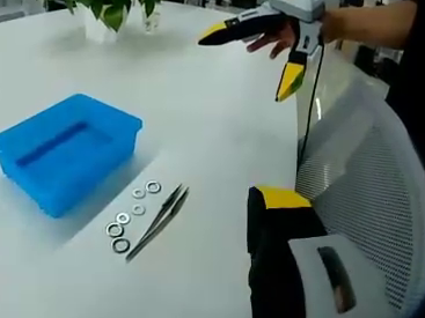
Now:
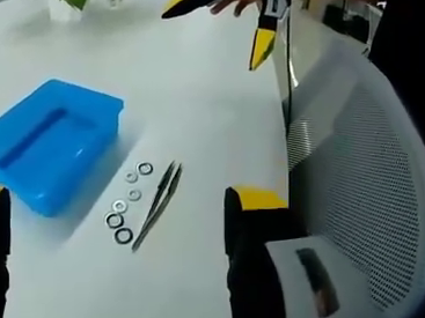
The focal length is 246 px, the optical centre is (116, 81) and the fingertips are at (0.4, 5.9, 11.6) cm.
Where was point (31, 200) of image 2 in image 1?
[41, 199]
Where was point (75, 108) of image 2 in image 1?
[97, 122]
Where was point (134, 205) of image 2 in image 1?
[137, 219]
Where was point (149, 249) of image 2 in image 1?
[145, 261]
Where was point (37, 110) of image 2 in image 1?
[61, 119]
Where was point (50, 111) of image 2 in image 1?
[73, 122]
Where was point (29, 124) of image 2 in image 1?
[51, 131]
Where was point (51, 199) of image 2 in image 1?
[59, 201]
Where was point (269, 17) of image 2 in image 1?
[299, 53]
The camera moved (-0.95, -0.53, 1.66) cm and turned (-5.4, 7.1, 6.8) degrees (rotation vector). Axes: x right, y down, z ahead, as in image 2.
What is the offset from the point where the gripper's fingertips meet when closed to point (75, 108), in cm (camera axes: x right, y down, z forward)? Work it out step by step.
Same point in image 1: (97, 122)
Lens distortion: small
Corrected for the turn = (97, 122) rotated by (5.4, -7.1, -6.8) degrees = (70, 103)
Disparity in x = 70 - 75 = -5 px, too small to triangulate
Depth by eye ≈ 35.1 cm
Right of the camera = (x - centre x) × depth / focal length = (75 - 116) × 35.1 / 246 = -5.9 cm
Down from the camera = (y - centre y) × depth / focal length = (108 - 81) × 35.1 / 246 = 3.9 cm
From the fingertips = (right, down, depth) - fingertips = (-5.9, 3.9, 35.1) - (0.4, 5.9, 11.6) = (-6.3, -2.0, 23.5) cm
Between the fingers? no
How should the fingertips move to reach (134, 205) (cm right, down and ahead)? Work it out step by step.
Same point in image 1: (137, 219)
Lens distortion: too large to triangulate
Depth by eye ≈ 23.5 cm
Right of the camera ≈ 1.9 cm
Down from the camera ≈ 13.1 cm
From the fingertips = (right, down, depth) - fingertips = (1.9, 13.1, 23.5) - (0.4, 5.9, 11.6) = (1.5, 7.2, 11.9) cm
Between the fingers? no
